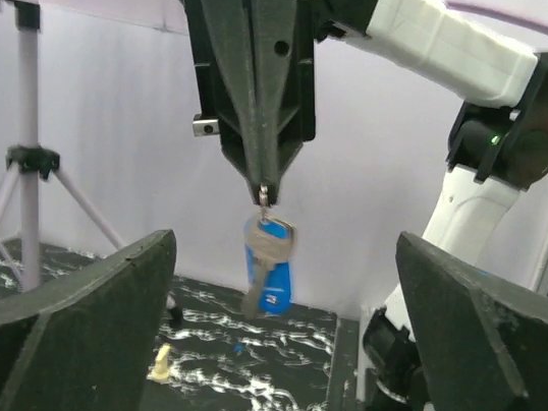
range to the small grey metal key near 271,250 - 17.9 centimeters
